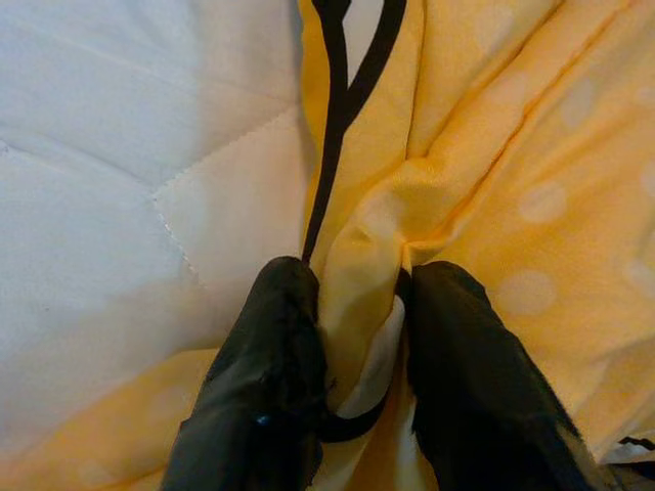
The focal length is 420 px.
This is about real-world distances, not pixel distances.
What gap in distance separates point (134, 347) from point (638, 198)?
130 mm

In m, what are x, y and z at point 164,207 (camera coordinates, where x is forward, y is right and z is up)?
(0.109, -0.043, 0.009)

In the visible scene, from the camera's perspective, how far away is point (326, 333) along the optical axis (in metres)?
0.078

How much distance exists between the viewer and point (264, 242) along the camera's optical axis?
118 millimetres

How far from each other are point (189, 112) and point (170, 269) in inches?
1.66

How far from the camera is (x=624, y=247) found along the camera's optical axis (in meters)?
0.096

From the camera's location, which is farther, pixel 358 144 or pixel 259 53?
pixel 259 53

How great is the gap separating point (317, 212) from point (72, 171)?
6.4 cm

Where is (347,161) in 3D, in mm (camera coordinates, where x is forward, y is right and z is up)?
(92, 4, 18)

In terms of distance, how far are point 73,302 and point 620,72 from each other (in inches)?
5.63

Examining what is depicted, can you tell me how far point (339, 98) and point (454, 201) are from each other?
0.035 meters

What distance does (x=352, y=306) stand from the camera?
0.256 ft

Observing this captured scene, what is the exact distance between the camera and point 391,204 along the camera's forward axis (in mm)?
84

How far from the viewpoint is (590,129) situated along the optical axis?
0.097 metres

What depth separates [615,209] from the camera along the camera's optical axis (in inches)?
3.81

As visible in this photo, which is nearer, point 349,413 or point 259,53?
point 349,413

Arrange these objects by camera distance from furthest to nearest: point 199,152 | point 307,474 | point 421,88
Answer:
point 199,152
point 421,88
point 307,474

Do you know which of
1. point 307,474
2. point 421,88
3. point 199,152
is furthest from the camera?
point 199,152

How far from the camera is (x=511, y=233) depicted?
3.72 inches

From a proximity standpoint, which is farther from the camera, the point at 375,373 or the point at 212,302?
the point at 212,302

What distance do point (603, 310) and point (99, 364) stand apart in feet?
0.409

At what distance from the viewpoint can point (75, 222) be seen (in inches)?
4.12

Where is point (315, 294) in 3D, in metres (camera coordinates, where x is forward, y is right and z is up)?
(0.078, -0.002, -0.010)
